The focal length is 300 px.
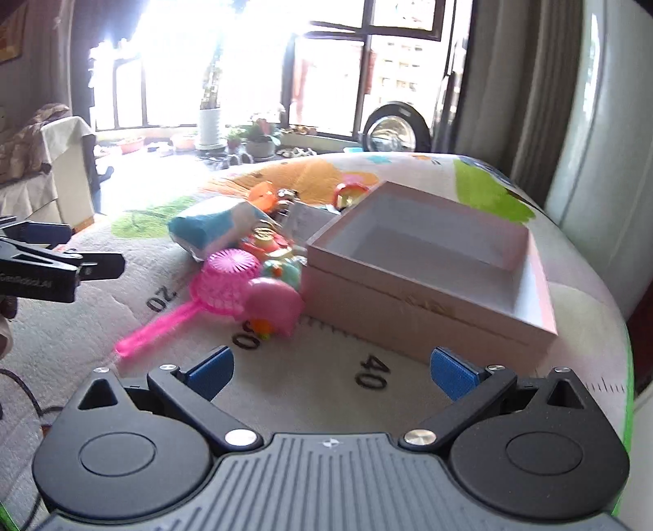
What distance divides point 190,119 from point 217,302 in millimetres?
3442

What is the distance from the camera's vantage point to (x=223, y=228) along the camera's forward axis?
11.56 inches

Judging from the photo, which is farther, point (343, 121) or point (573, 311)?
point (343, 121)

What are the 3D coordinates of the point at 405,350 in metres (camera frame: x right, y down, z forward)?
(0.059, 0.058, 0.232)

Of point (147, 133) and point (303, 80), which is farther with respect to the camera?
point (147, 133)

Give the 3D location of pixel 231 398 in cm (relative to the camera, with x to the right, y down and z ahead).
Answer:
(-6.8, 8.2, 18.7)

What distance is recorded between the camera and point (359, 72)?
2143mm

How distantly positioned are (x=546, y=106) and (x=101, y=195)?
2533mm

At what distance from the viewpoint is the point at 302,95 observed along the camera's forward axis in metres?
2.445

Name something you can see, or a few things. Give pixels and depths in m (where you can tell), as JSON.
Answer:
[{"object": "pink open box", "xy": [433, 278]}, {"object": "pink strainer", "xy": [227, 282], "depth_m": 0.246}, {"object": "blue packet", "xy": [204, 227], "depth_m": 0.281}, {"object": "pink toy pig", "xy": [274, 304], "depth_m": 0.224}]

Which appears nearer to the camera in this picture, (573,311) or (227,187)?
(573,311)

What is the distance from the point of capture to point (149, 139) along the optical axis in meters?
2.870

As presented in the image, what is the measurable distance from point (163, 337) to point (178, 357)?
0.027 meters

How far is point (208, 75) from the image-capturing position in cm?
215.5

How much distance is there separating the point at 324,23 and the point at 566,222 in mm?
2497

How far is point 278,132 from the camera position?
2.401 metres

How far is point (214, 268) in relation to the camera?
0.251 metres

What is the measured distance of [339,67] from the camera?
2.186m
